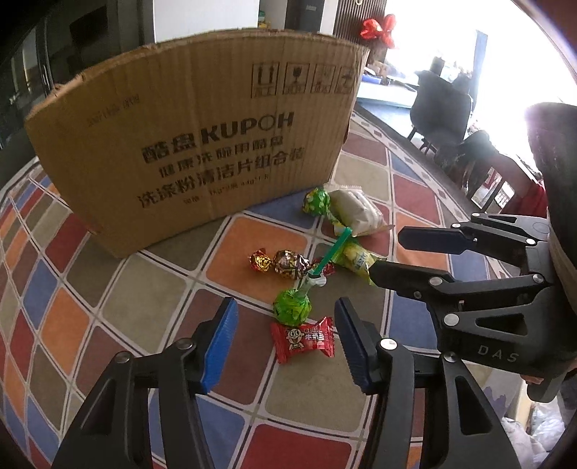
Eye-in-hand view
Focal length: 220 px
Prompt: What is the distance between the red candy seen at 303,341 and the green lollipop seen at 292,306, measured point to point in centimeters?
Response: ~2.3 cm

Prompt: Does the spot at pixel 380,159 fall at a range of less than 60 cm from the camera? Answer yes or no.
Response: yes

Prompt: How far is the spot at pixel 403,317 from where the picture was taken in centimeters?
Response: ~15.8 cm

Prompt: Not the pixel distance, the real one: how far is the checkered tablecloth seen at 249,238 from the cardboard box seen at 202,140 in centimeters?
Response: ~9.1 cm

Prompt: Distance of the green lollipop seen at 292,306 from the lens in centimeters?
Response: ~13.6 cm

